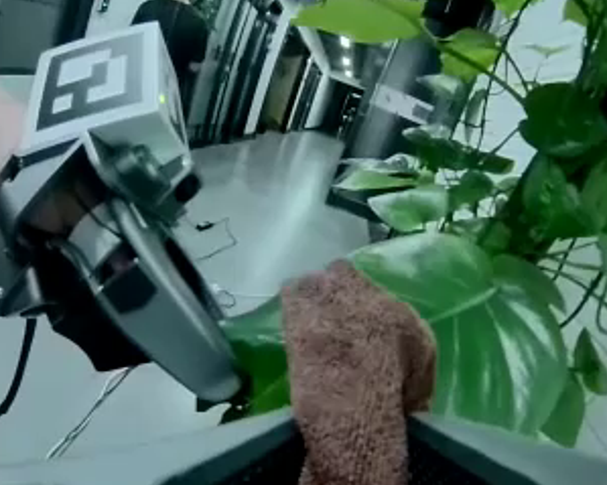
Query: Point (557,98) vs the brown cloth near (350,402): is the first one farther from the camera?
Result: Yes
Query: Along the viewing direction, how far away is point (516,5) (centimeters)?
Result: That's 31.9 cm.
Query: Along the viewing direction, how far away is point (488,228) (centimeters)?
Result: Looks like 31.0 cm.
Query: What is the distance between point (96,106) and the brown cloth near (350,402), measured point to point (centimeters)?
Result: 14.8 cm or so.
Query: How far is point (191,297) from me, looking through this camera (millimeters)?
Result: Approximately 130 mm.
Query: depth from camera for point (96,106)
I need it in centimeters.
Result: 11.7 cm from the camera.
